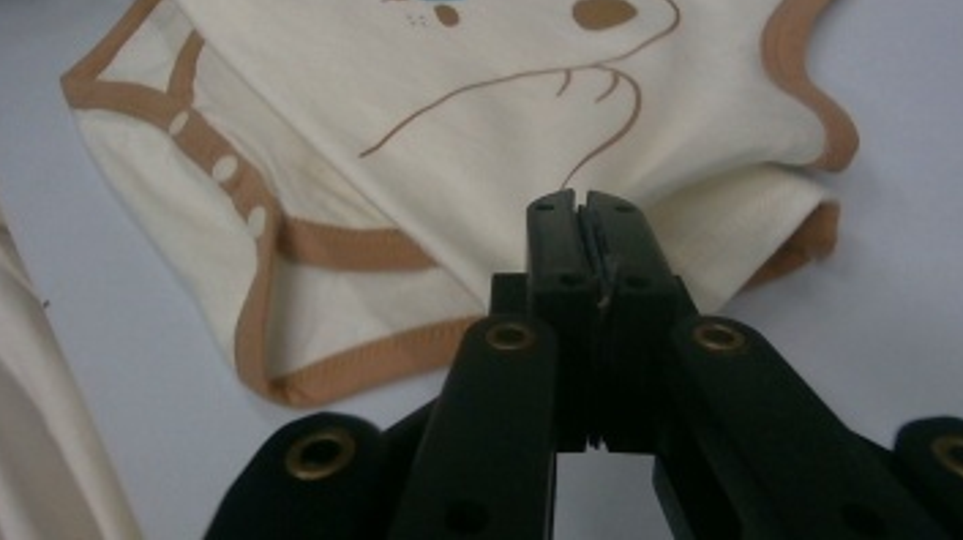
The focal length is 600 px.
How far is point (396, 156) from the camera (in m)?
0.169
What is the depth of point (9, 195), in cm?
19.9
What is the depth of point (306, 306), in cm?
15.5
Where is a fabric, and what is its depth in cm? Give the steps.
Pixel: (418, 55)
Endpoints: (88, 144), (855, 144)
Apparent size = 855 - 88 = 767 px
Actual size ≈ 24.0 cm
Distance = focal length * actual size / apparent size = 600 * 24.0 / 767 = 18.8 cm
